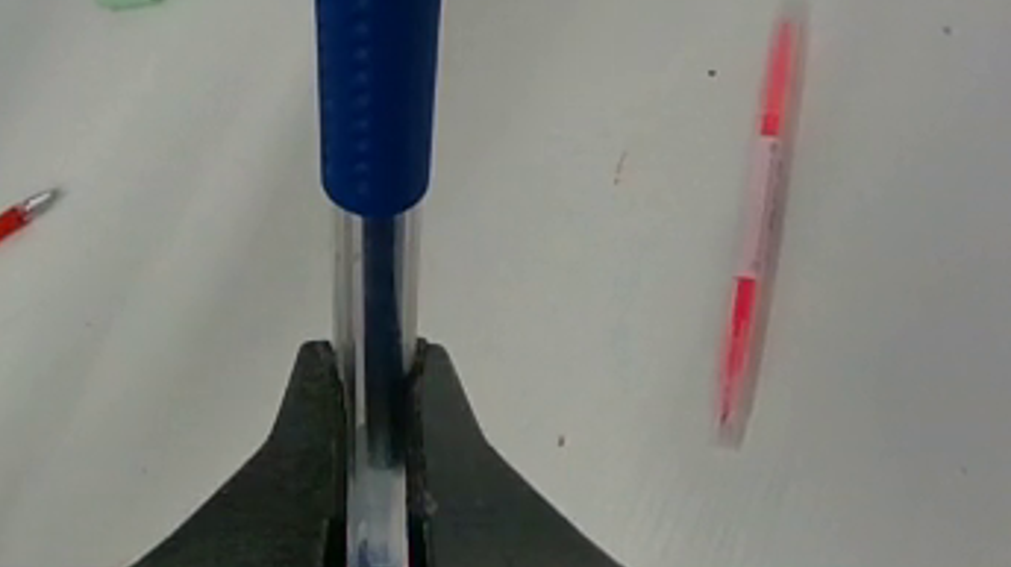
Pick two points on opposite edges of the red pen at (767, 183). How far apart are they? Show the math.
Physical size ≈ 15.0 cm
Edge pixels: (727, 442), (796, 6)
Size in the image = sqrt((796 - 727)^2 + (442 - 6)^2) = 441 px
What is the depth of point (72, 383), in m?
0.50
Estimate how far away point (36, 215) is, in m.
0.55
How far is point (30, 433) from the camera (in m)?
0.50
